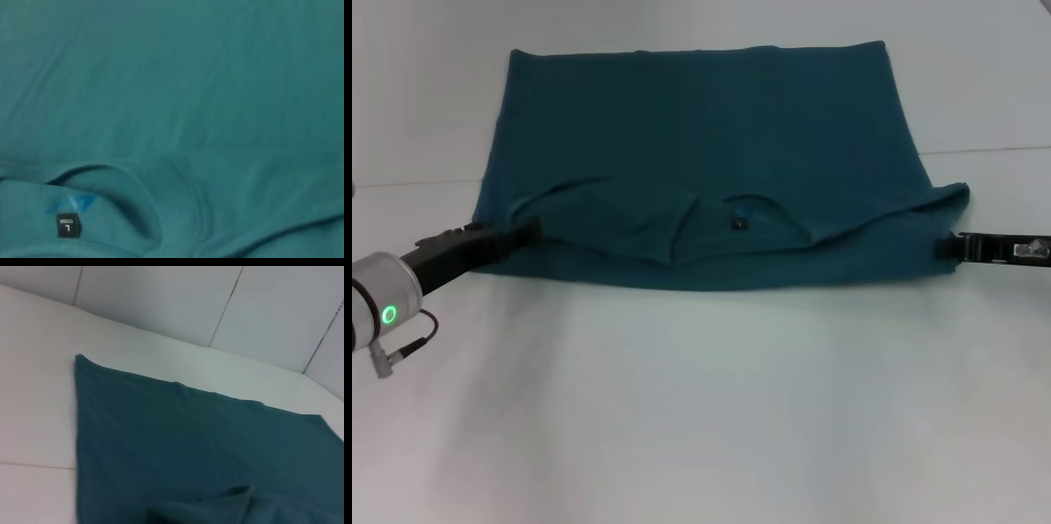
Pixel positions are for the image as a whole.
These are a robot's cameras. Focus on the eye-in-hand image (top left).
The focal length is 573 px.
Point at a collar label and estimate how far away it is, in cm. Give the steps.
Location: (68, 226)
Endpoints: (68, 213), (68, 237)
Span in the image = 237 - 213 = 24 px
Real span ≈ 1.5 cm
Distance from the camera = focal length · real span / span in the image = 573 · 1.5 / 24 = 35.8 cm
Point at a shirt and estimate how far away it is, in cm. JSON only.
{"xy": [247, 33], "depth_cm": 43.1}
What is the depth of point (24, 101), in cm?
48.7
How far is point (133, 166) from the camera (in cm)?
38.0
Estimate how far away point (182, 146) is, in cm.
38.1
